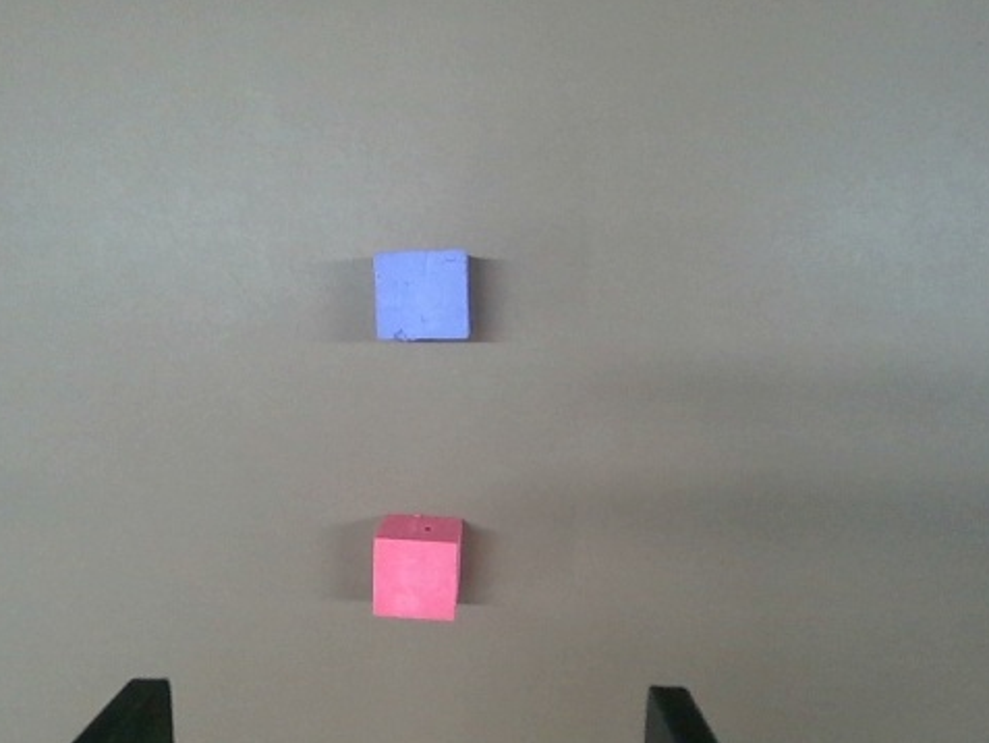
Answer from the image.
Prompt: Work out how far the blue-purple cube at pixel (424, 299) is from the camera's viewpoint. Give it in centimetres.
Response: 54.2 centimetres.

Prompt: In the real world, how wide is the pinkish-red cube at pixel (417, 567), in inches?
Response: 2.5 inches.

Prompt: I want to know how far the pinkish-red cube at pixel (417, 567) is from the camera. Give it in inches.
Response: 22.6 inches.

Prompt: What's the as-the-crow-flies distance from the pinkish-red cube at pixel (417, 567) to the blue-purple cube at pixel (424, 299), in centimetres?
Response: 18.8 centimetres.

